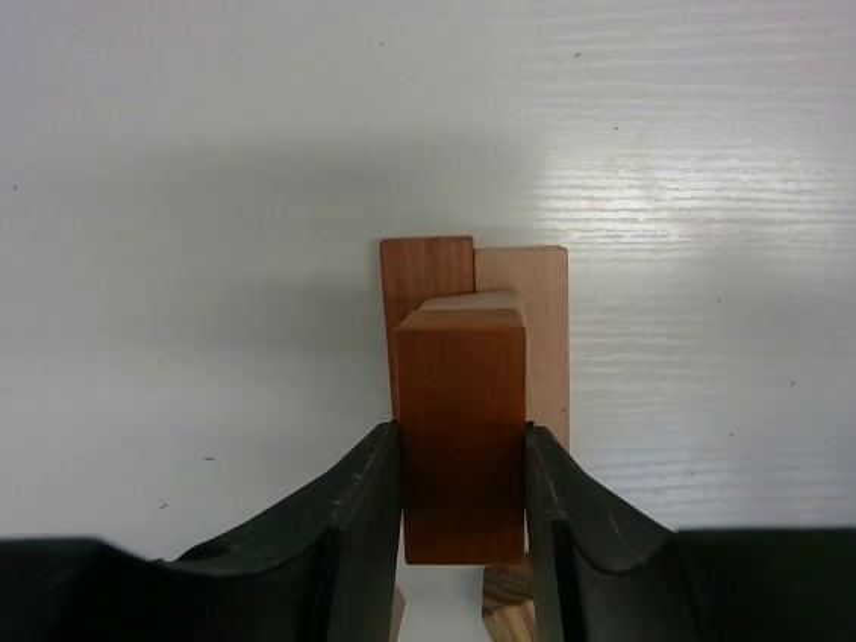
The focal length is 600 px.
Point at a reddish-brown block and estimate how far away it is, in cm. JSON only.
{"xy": [459, 356], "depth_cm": 13.6}
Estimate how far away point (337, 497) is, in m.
0.095
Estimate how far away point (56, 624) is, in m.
0.035
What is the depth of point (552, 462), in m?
0.113
